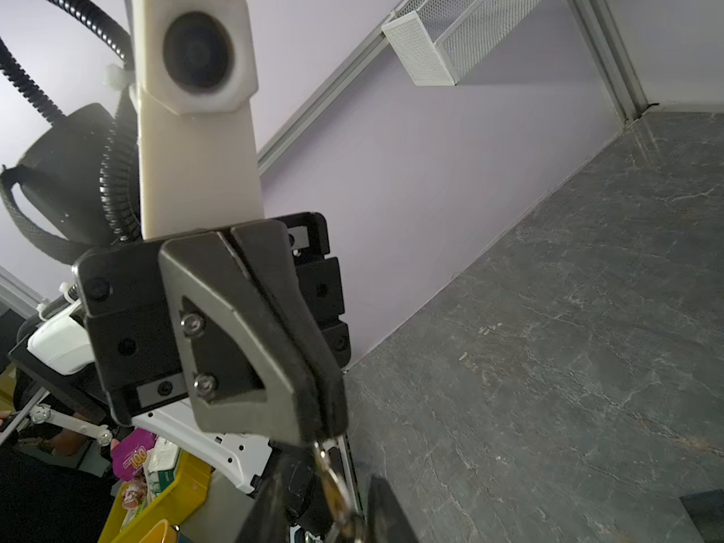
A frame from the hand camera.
Q1. What's the depth of the surface at (644, 541) in this frame? A rough figure will do. Tell me briefly.
A1. 334 mm or so.

Q2. Distance from camera to the surface at (149, 538): does it exceed 460 mm? (yes/no)
A2. Yes

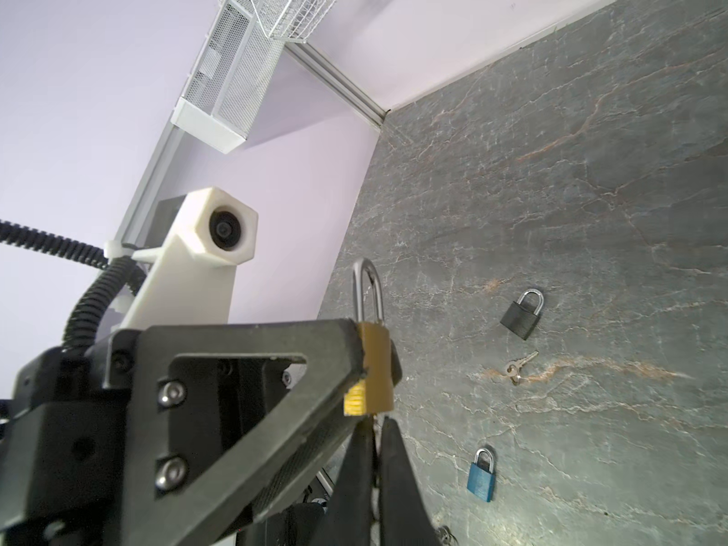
Q3. What's the depth of the small silver key at pixel (517, 370) in this frame? A rough figure will do. Tell me briefly.
A3. 325 mm or so.

Q4. Distance from camera to the black padlock at pixel (521, 315): does it exceed 220 mm? (yes/no)
A4. Yes

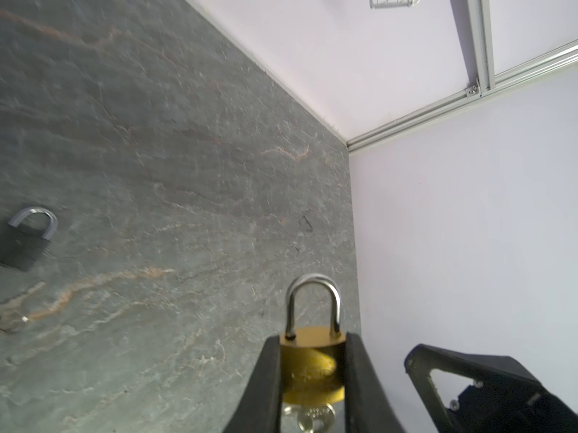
Q5. What's the depth of the surface at (542, 290) in this frame? A rough figure will do. Tell me briefly.
A5. 468 mm or so.

Q6. Distance from camera to the brass padlock at pixel (313, 359): does it exceed 200 mm? (yes/no)
A6. No

